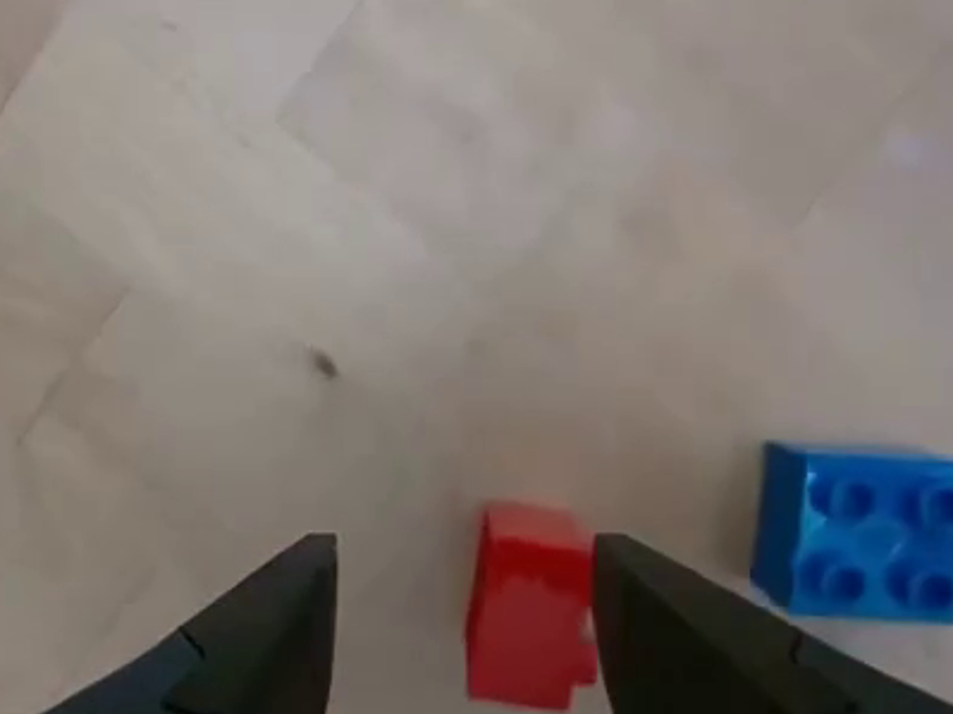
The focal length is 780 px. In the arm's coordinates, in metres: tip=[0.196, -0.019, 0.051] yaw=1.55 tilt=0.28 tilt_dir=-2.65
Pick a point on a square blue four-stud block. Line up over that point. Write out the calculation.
Square blue four-stud block: pixel (865, 531)
Spot straight below the gripper: (479, 484)
Gap right in the image ≈ 0.071 m
Gap up in the image ≈ -0.005 m
Image right, in the arm's axes = (cos(yaw), sin(yaw)) = (cos(1.55), sin(1.55)) = (0.021, 1.000)
Image up, in the arm's axes = (-sin(yaw), cos(yaw)) = (-1.000, 0.021)
Move = gap right · image right + gap up · image up = 0.071 · (0.021, 1.000) + (-0.005) · (-1.000, 0.021) = (0.006, 0.071) m
Goal = tip + move = (0.196, -0.019) + (0.006, 0.071) = (0.202, 0.052) m
Distance to move = √(0.006² + 0.071²) = 0.071 m
Already lined up (within 0.02 m)? 0.071 ≥ 0.02, so no
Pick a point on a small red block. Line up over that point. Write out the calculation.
Small red block: pixel (531, 634)
Spot straight below the gripper: (479, 484)
Gap right in the image ≈ 0.011 m
Gap up in the image ≈ -0.025 m
Image right, in the arm's axes = (cos(yaw), sin(yaw)) = (cos(1.55), sin(1.55)) = (0.021, 1.000)
Image up, in the arm's axes = (-sin(yaw), cos(yaw)) = (-1.000, 0.021)
Move = gap right · image right + gap up · image up = 0.011 · (0.021, 1.000) + (-0.025) · (-1.000, 0.021) = (0.025, 0.010) m
Goal = tip + move = (0.196, -0.019) + (0.025, 0.010) = (0.221, -0.009) m
Distance to move = √(0.025² + 0.010²) = 0.027 m
Already lined up (within 0.02 m)? 0.027 ≥ 0.02, so no
